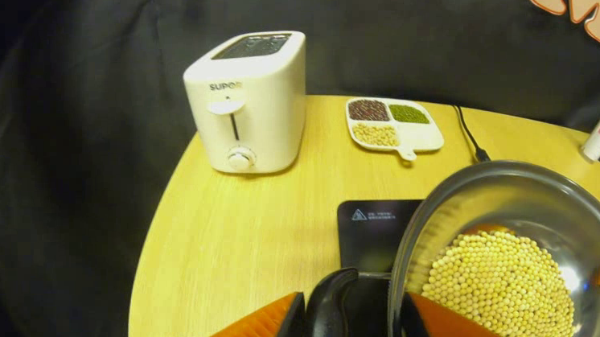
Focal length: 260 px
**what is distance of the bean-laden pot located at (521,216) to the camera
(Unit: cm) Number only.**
17.6

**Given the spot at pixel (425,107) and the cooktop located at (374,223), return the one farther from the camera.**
spot at pixel (425,107)

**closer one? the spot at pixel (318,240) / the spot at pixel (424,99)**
spot at pixel (318,240)

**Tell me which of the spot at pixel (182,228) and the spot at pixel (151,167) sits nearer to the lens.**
spot at pixel (182,228)

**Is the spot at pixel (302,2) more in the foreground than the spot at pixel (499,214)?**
no

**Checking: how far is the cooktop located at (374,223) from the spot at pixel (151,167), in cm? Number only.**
48.9

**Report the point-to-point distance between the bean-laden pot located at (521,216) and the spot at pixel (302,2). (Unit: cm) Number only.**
46.0

